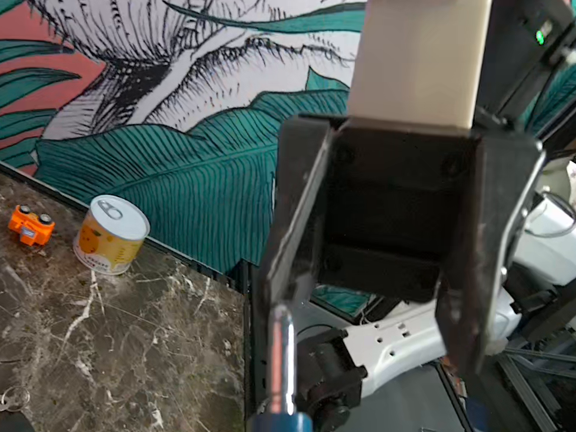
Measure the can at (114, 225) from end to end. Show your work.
Actual size ≈ 9.5 cm
Opposite edges: (92, 269), (128, 201)
Apparent size = √((128 − 92)² + (269 − 201)²) = 77 px
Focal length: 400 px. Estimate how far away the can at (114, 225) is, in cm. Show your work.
Distance from the camera = focal length × actual size ÷ apparent size = 400 × 9.5 ÷ 77 = 49.4 cm
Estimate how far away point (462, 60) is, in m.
0.142
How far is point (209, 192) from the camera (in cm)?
64.9
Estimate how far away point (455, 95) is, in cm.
15.2
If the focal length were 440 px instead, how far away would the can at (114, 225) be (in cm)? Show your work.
Distance from the camera = focal length × actual size ÷ apparent size = 440 × 9.5 ÷ 77 = 54.3 cm
